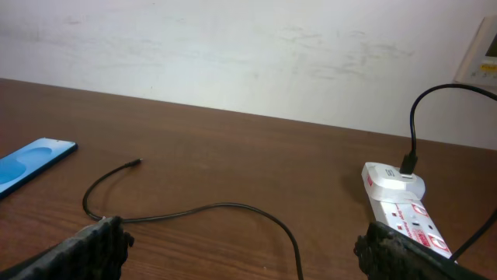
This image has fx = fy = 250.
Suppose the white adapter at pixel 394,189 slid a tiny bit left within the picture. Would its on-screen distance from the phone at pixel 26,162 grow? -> no
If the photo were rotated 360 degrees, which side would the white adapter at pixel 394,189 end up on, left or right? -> right
